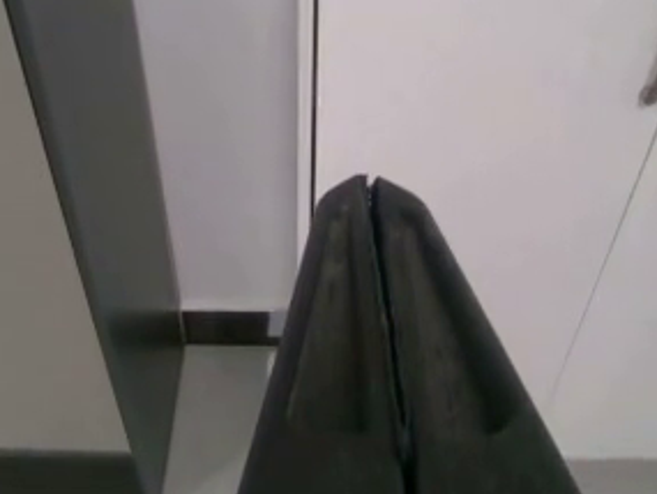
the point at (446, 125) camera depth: 21 in.
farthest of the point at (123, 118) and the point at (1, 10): The point at (123, 118).
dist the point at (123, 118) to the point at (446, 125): 14 in.
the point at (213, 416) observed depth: 41 in.
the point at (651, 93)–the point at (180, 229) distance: 25 in.
